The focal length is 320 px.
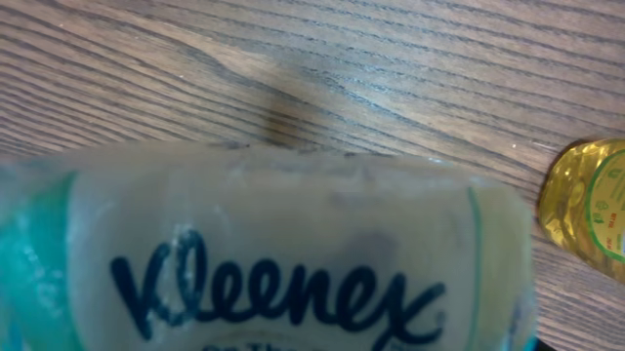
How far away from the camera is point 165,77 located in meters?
0.148

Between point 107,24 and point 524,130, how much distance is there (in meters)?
0.206

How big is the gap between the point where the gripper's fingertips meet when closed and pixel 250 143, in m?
0.083

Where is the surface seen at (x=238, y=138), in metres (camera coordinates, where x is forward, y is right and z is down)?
(0.154, -0.036, -0.018)

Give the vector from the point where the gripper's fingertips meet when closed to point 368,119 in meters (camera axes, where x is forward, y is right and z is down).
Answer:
(0.060, 0.028, -0.061)

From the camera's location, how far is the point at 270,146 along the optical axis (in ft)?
0.508

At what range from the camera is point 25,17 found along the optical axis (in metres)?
0.141

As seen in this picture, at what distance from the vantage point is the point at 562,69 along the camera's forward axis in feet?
0.508

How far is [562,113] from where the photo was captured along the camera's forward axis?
0.519ft

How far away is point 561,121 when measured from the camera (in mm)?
159

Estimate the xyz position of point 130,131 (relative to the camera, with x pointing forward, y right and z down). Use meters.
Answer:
(0.151, -0.088, -0.022)

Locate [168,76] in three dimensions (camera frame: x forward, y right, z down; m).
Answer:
(0.148, -0.068, -0.047)

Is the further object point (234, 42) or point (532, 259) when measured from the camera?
point (532, 259)

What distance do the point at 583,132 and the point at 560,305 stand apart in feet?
0.317

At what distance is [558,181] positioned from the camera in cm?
15.6

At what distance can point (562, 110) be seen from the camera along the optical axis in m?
0.158

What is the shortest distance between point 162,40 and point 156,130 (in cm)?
4.1

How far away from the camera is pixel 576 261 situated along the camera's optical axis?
172 millimetres

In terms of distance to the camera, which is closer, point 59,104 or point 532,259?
point 59,104

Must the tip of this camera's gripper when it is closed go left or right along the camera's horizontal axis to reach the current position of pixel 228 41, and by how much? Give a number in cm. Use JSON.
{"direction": "left", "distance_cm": 3.9}

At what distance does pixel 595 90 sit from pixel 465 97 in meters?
0.067

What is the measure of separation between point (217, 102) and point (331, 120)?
55 millimetres

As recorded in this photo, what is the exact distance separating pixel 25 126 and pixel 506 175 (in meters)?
0.237

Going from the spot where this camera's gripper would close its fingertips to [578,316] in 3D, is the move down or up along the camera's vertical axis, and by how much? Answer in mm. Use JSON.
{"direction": "down", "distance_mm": 46}
